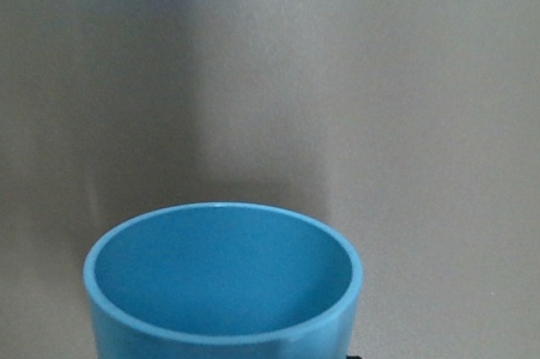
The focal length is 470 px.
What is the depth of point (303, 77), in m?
0.189
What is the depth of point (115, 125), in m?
0.185
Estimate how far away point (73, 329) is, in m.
0.190
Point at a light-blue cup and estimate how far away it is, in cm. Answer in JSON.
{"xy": [223, 300], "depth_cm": 17.3}
